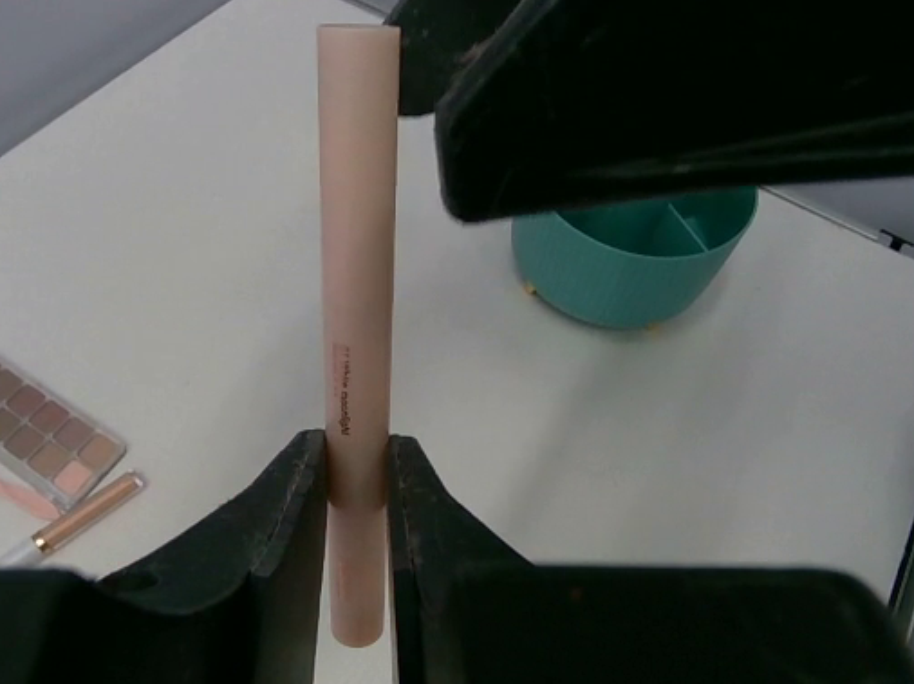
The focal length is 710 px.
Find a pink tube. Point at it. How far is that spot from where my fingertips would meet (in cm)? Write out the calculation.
Where the fingertips would meet: pixel (358, 450), depth ≈ 14.9 cm
Pink tube: pixel (358, 53), depth ≈ 10.4 cm
Ahead = object depth - fingertip depth = 10.4 - 14.9 = -4.5 cm
Right of the fingertips ≈ 0.2 cm
Down from the fingertips ≈ -6.4 cm
Total distance = √(ahead² + right² + down²) = √((-4.5)² + 0.2² + (-6.4)²) = 7.8 cm
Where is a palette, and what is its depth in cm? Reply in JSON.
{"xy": [4, 412], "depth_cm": 44.2}
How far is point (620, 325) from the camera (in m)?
0.48
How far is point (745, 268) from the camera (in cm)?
53.4
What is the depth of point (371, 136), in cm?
11.0
